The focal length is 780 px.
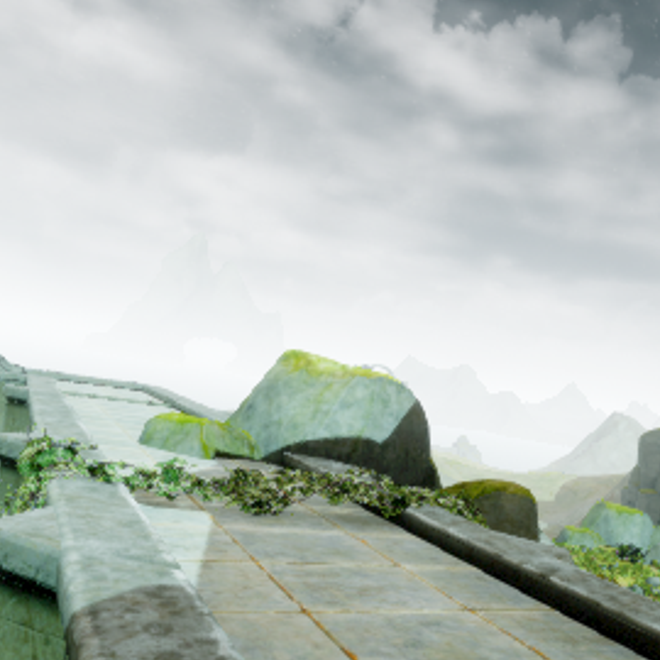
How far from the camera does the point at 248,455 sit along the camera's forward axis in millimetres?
13485

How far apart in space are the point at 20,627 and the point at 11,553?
0.51m

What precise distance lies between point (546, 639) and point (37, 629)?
3.41 meters

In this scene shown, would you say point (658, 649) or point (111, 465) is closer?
point (658, 649)

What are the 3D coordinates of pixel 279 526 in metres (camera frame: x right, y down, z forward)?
(-0.42, 2.01, 8.25)

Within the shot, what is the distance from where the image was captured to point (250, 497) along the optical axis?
8887 millimetres

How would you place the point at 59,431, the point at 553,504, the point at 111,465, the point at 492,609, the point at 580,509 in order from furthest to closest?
1. the point at 553,504
2. the point at 580,509
3. the point at 59,431
4. the point at 111,465
5. the point at 492,609

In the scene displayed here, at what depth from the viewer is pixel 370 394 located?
13558 millimetres

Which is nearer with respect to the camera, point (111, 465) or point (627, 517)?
point (111, 465)

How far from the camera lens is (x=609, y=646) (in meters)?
5.27

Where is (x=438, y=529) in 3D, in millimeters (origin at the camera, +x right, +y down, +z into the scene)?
(1168, 2071, 8009)

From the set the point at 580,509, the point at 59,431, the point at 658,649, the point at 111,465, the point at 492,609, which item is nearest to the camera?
the point at 658,649

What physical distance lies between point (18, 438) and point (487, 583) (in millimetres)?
6485

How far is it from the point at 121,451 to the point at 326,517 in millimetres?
4529

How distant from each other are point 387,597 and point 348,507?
4013 millimetres

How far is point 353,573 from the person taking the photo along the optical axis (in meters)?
6.64

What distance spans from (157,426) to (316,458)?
269 cm

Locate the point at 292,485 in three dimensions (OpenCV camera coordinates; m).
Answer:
(-0.34, 1.78, 9.21)

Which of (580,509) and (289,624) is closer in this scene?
(289,624)

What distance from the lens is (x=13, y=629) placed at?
5870 millimetres

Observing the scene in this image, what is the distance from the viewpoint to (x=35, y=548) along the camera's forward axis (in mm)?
5649

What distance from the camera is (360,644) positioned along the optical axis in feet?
16.0

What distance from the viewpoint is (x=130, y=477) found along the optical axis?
8.61 m
